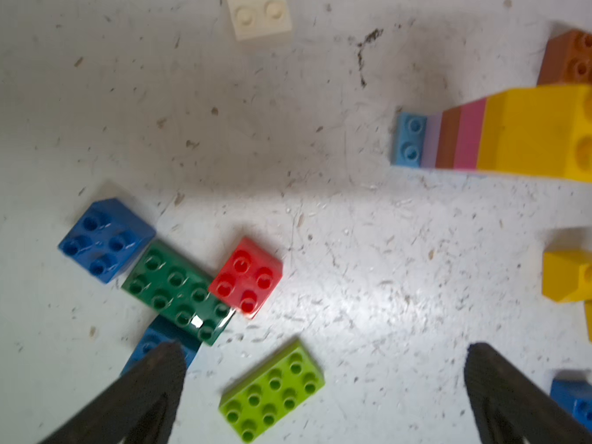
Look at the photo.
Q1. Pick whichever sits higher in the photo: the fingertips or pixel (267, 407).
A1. In the photo, the fingertips appear higher than pixel (267, 407).

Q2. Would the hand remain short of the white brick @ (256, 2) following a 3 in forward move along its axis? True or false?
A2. true

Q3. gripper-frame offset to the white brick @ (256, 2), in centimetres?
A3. You'd move 3.6 cm to the left, 10.2 cm up and 12.1 cm forward.

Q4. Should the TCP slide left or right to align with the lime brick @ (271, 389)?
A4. Left, no doubt.

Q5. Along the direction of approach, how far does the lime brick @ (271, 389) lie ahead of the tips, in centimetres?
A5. Approximately 4.9 cm.

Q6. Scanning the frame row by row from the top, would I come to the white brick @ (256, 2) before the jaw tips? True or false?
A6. True.

